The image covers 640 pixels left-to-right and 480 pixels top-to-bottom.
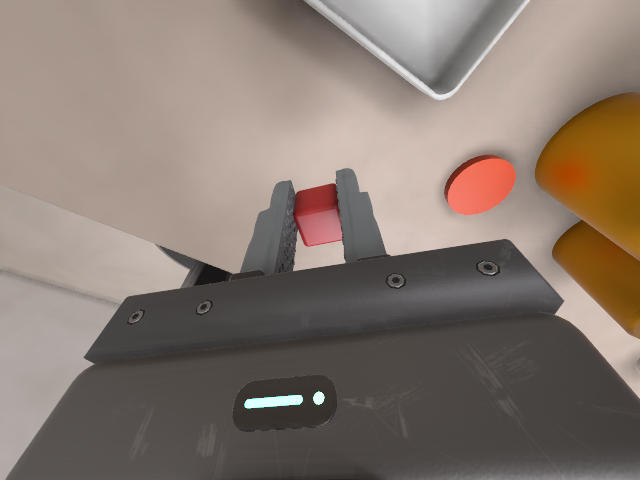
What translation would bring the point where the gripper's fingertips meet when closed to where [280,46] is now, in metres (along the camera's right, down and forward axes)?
(-0.022, -0.089, 0.003)

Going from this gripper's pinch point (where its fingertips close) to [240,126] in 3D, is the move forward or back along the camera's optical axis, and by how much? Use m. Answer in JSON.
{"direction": "forward", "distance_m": 0.033}

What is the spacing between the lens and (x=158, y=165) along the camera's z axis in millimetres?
202

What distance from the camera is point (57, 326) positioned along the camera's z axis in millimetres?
1314

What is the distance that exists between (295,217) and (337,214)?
0.073ft

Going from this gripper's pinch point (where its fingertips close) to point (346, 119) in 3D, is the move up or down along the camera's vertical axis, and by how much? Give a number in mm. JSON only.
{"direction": "up", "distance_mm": 57}

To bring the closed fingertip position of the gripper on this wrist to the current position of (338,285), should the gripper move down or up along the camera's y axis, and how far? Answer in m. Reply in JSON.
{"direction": "down", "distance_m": 0.042}

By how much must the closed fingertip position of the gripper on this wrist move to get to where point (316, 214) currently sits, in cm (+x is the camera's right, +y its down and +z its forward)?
(0.0, 1.7, -1.9)

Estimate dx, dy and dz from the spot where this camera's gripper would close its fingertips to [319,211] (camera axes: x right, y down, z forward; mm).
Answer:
(2, 15, -20)

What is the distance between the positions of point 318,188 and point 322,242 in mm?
31

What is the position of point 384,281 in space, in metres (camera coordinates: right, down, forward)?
(0.016, 0.010, 0.060)

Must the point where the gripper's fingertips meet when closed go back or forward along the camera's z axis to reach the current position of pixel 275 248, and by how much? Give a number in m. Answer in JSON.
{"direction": "back", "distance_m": 0.050}

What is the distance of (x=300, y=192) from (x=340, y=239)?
3.6cm

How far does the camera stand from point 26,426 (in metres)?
1.057

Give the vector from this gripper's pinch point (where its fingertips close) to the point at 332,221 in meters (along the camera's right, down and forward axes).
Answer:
(0.009, 0.020, -0.016)

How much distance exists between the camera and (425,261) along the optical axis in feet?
0.204

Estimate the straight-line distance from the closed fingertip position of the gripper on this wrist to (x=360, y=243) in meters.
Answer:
0.069

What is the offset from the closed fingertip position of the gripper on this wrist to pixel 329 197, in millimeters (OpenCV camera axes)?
(7, 7, -16)

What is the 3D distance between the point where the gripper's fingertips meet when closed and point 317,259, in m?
0.132

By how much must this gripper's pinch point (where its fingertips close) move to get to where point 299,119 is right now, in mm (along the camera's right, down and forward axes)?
(-13, -57, 30)
